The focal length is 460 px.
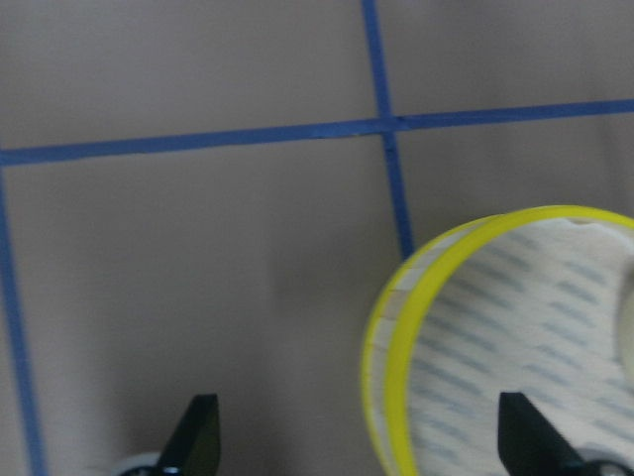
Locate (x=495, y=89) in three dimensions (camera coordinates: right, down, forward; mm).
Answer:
(123, -105, 321)

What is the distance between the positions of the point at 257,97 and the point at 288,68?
0.095 ft

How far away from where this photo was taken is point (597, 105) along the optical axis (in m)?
0.332

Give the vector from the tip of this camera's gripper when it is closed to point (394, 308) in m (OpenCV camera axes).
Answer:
(0.029, -0.019, 0.094)

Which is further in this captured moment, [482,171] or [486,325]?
[482,171]

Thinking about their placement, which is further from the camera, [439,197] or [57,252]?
[439,197]

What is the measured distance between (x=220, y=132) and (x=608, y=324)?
27.0 cm

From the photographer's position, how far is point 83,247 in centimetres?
27.4

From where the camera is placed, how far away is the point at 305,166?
0.974 ft

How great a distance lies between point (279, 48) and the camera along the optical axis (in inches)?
11.85

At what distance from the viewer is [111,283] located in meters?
0.275

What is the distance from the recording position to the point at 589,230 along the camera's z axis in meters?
0.276

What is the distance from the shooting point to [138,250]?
278 mm

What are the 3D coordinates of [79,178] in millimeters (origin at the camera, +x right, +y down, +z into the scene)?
(-144, -37, 276)

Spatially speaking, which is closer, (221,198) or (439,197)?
(221,198)

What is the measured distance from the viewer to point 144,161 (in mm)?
283

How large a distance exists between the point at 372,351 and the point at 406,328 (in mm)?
46

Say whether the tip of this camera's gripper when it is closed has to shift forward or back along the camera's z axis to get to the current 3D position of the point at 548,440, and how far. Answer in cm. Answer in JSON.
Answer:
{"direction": "back", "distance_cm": 4.4}

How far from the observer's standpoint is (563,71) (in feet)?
1.084

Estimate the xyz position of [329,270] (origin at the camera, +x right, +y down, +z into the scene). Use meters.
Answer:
(0.006, 0.019, 0.294)

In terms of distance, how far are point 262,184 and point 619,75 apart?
0.276 m

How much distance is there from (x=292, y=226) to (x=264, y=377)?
0.095 meters

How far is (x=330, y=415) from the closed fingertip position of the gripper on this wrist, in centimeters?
13.6

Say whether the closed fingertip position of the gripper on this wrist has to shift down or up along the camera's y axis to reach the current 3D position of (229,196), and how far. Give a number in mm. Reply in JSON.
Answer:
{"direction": "up", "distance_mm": 84}
